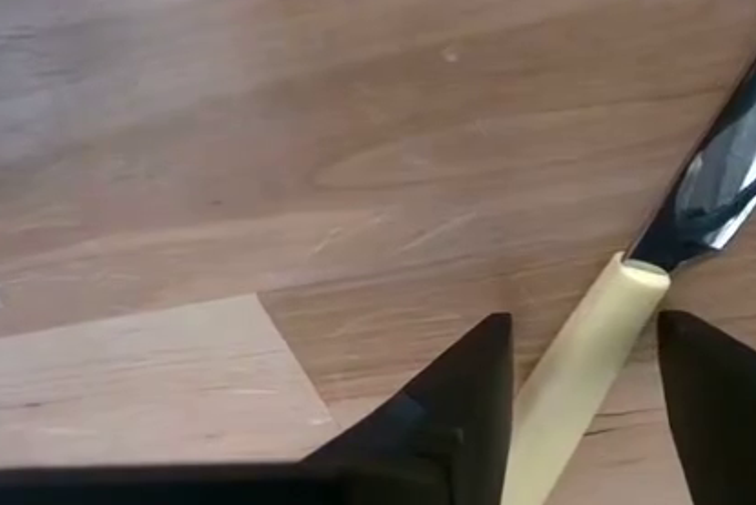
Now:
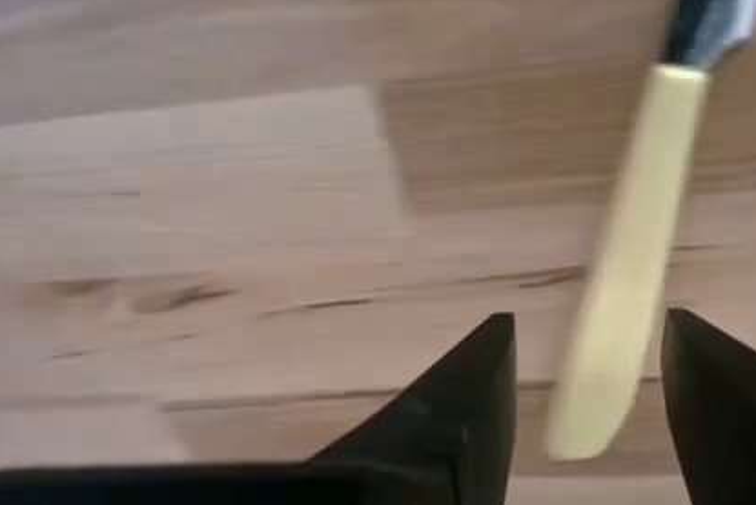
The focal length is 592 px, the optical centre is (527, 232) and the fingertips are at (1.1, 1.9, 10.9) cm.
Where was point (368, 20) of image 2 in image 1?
[232, 240]
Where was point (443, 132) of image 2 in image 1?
[339, 329]
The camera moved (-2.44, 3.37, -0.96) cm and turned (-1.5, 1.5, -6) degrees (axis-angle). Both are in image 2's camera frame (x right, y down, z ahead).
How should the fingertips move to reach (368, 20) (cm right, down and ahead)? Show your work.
Same point in image 1: (232, 240)
Lens distortion: small
With the camera's turn undone = (232, 240) rotated by (1.5, -1.5, 6) degrees = (214, 192)
Shift in y = 192 − 20 = 172 px
Pixels from centre = 192 − 232 = -40 px
Depth = (focal length × move down − pixels from centre × move ahead) ÷ shift = (592 × 3.37 − (-40) × (-0.96)) ÷ 172 = (1995.04 − 38.4) ÷ 172 = 1956.64 ÷ 172 = 11.4 cm
Right of the camera = (x − centre x) × depth ÷ focal length = (368 − 527) × 11.4 ÷ 592 = -3.1 cm
Down from the camera = (y − centre y) × depth ÷ focal length = (20 − 232) × 11.4 ÷ 592 = -4.1 cm
Offset = (right, down, depth) − fingertips = (-3.1, -4.1, 11.4) − (1.1, 1.9, 10.9) = (-4.2, -6.0, 0.5) cm
If I closed now, would that point be between the fingertips? no
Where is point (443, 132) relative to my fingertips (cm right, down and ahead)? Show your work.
Same point in image 1: (339, 329)
Lens distortion: small
With the camera's turn undone = (339, 329) rotated by (1.5, -1.5, 6) degrees = (314, 293)
Shift in y = 293 − 132 = 161 px
Pixels from centre = 293 − 232 = 61 px
Depth = (focal length × move down − pixels from centre × move ahead) ÷ shift = (592 × 3.37 − 61 × (-0.96)) ÷ 161 = (1995.04 − (-58.56)) ÷ 161 = 2053.6 ÷ 161 = 12.8 cm
Right of the camera = (x − centre x) × depth ÷ focal length = (443 − 527) × 12.8 ÷ 592 = -1.8 cm
Down from the camera = (y − centre y) × depth ÷ focal length = (132 − 232) × 12.8 ÷ 592 = -2.2 cm
Offset = (right, down, depth) − fingertips = (-1.8, -2.2, 12.8) − (1.1, 1.9, 10.9) = (-2.9, -4.1, 1.9) cm
If I closed now, would that point be between the fingertips? no
